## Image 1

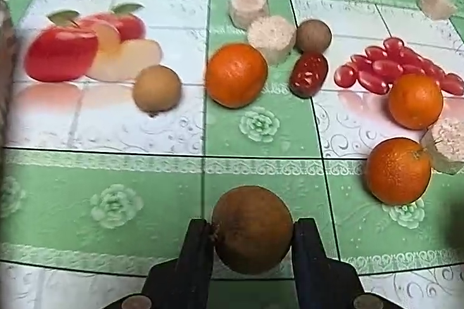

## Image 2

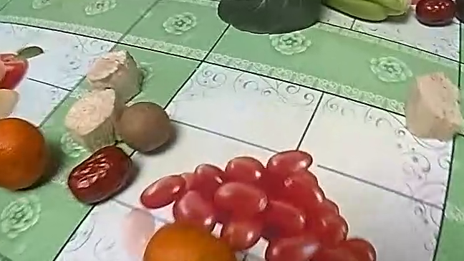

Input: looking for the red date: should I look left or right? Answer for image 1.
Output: right
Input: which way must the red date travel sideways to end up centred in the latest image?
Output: right
